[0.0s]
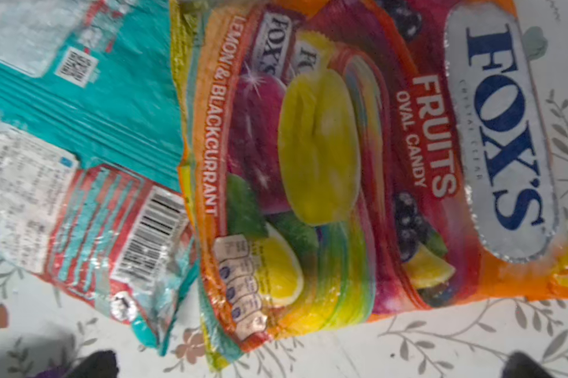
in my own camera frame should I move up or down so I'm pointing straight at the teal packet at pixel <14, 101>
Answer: up
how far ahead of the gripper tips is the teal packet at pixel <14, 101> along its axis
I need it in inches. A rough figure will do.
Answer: 3
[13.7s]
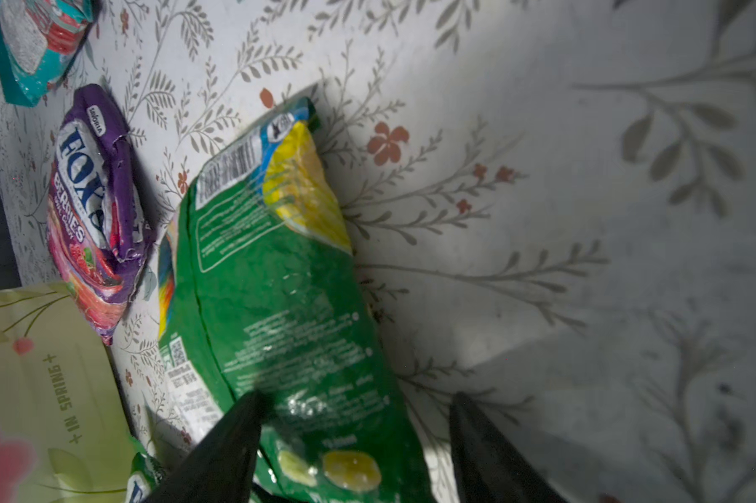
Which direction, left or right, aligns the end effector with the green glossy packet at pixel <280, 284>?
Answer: left
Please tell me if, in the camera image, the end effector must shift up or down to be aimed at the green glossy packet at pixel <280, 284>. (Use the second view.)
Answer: up
